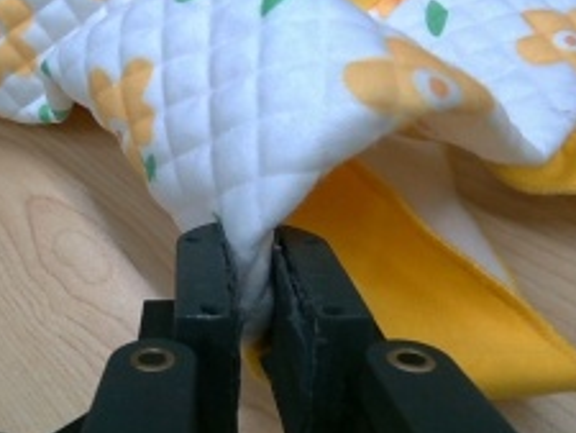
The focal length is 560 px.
[request] Give a pixel on a white quilted cloth, and its distance along the optical axis in mm.
[reply] 239,121, 95 mm
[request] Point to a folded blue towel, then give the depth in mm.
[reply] no folded blue towel visible
